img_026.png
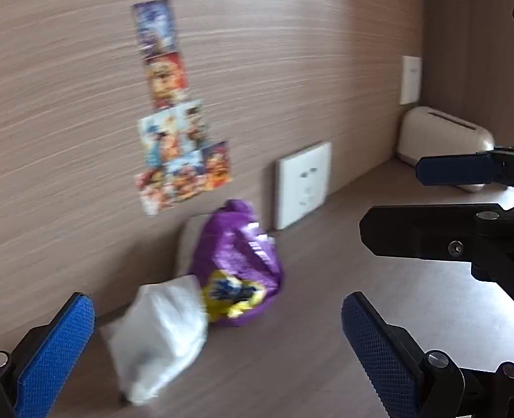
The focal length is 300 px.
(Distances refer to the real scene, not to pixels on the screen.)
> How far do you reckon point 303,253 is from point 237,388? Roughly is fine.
16 cm
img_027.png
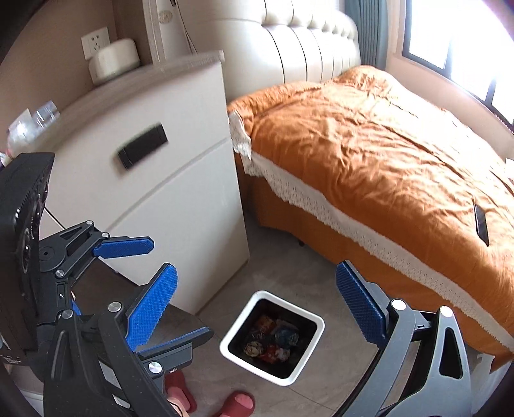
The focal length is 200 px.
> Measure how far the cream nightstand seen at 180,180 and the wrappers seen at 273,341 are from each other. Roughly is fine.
61 cm
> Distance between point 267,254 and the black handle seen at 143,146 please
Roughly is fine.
74 cm
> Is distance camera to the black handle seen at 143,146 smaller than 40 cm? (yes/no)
Yes
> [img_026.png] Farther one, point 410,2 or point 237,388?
Point 410,2
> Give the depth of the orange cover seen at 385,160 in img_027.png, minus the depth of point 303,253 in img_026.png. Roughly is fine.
15 cm
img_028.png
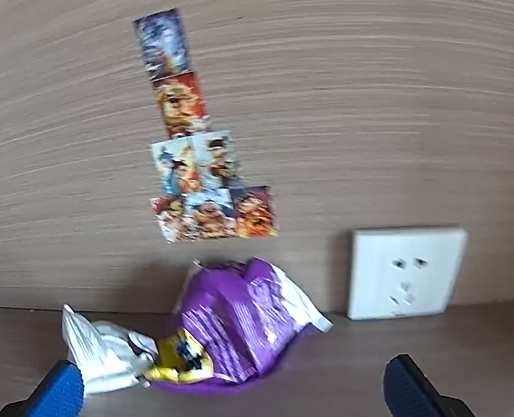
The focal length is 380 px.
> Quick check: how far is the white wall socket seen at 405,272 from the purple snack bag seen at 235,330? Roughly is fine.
13 cm
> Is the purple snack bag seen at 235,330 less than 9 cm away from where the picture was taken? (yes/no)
No
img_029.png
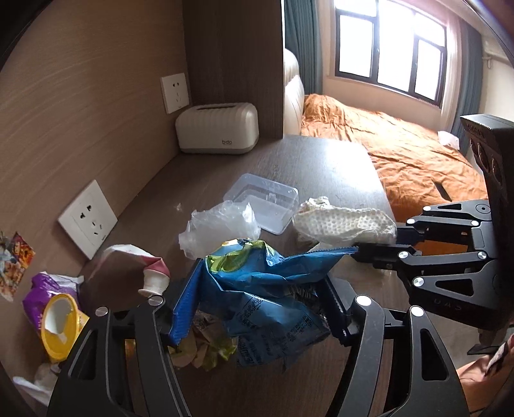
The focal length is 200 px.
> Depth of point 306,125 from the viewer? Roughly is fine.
125 cm
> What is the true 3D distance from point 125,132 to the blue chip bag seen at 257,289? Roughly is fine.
32 cm
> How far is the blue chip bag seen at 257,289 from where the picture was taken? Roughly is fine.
9 cm
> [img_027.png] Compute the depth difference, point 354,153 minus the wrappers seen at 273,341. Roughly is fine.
-9 cm
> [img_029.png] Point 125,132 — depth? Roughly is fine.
25 cm
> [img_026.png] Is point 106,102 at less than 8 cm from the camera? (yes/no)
No
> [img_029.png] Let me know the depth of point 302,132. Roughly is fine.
98 cm
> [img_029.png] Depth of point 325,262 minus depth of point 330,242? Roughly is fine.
-6 cm
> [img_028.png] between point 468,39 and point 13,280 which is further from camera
Point 13,280
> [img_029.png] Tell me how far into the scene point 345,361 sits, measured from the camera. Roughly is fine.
13 cm
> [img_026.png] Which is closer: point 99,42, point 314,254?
Point 99,42
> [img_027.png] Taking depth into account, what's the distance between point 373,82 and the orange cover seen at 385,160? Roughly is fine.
91 cm
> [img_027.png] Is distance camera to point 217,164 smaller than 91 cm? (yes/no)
Yes
